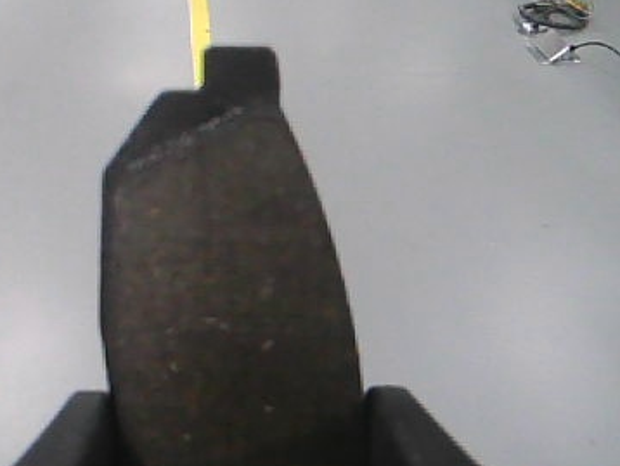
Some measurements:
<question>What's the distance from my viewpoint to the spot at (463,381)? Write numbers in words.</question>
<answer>Five feet</answer>
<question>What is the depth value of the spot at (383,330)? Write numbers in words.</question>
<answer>Five feet</answer>
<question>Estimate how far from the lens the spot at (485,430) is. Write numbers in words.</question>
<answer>Five feet</answer>
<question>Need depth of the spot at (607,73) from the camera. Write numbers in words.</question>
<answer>Eight feet</answer>
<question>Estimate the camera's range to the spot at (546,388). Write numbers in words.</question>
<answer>Five feet</answer>
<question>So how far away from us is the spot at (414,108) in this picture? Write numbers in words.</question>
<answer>Seven feet</answer>
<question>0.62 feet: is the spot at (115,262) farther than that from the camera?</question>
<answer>No</answer>
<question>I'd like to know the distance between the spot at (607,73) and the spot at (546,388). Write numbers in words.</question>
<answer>Four feet</answer>
